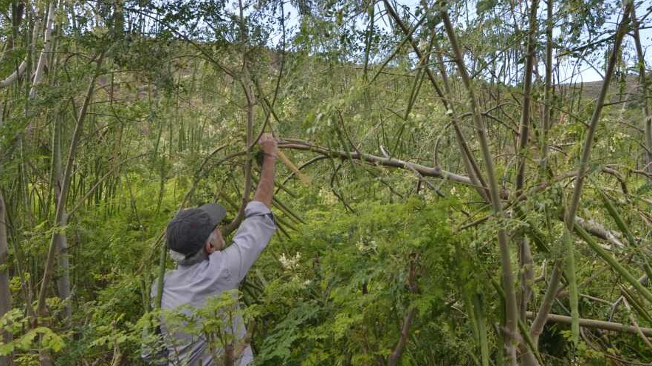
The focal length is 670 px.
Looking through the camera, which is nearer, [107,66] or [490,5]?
[490,5]

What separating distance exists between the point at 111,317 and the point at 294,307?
1103 mm

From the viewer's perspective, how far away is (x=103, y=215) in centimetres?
469

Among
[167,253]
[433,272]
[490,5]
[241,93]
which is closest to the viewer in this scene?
[490,5]

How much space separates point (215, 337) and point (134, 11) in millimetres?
1776

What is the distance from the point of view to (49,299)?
370cm

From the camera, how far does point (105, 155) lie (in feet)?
14.2

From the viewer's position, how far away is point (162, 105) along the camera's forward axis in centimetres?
365

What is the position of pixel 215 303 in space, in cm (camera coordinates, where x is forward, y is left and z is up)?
(212, 34, -38)

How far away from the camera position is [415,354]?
3313 mm

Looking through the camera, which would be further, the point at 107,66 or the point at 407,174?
the point at 107,66

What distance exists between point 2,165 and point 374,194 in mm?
1820

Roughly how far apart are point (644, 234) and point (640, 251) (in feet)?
1.33

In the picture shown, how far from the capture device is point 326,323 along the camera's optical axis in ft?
9.51

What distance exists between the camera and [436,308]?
2.60 metres

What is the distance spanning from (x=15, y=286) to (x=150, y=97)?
55.6 inches

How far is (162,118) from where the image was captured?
3.64 meters

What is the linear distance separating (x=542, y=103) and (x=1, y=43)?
295cm

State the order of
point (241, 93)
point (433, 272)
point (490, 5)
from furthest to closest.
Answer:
point (241, 93), point (433, 272), point (490, 5)

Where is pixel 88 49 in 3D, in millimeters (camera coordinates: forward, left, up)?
(3437, 1180, 668)

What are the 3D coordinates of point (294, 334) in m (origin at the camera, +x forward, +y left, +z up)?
(2.90, 0.13, -0.65)

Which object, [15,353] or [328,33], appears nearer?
[328,33]

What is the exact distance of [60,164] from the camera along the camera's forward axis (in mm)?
3667
